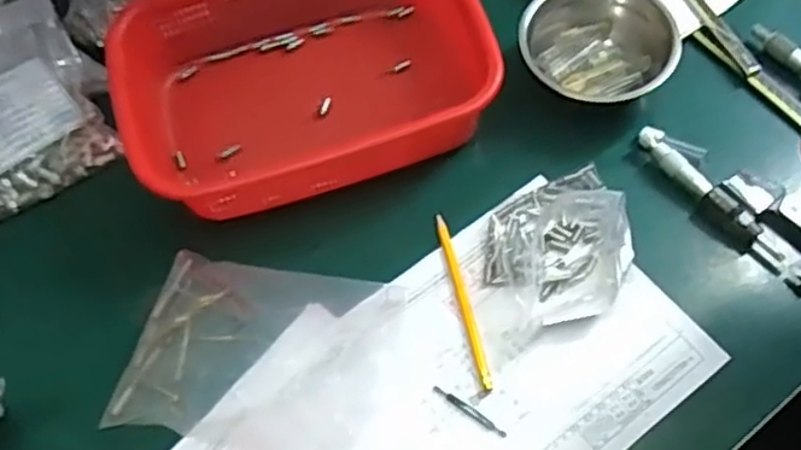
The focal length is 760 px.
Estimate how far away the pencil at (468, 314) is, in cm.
59.2
